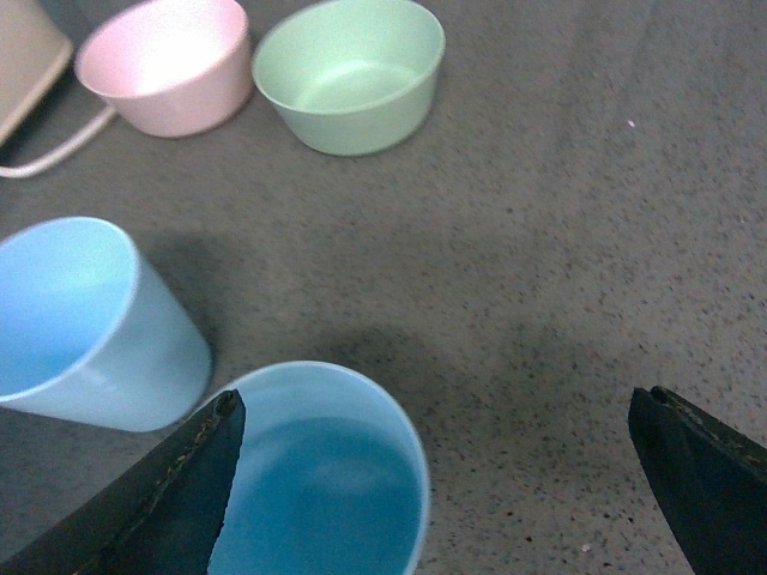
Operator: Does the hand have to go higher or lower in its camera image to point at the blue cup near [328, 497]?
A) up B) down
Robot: B
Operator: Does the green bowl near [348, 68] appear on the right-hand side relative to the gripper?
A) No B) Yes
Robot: A
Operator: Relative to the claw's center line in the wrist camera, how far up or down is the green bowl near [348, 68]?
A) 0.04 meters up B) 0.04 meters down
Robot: A
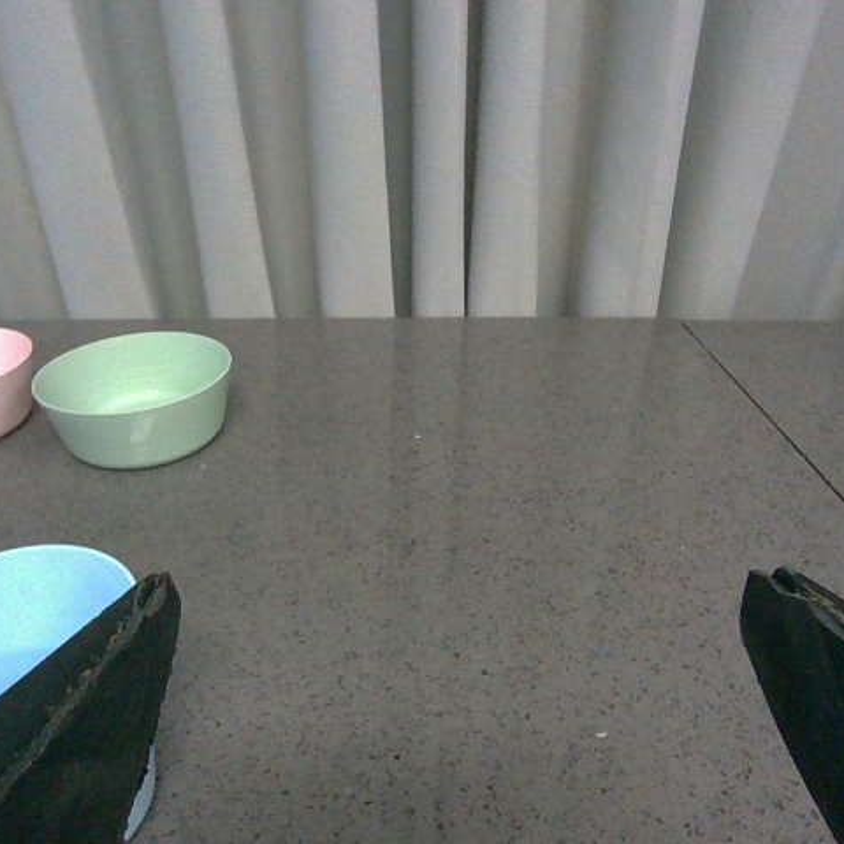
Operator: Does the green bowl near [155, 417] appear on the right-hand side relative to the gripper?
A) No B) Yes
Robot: A
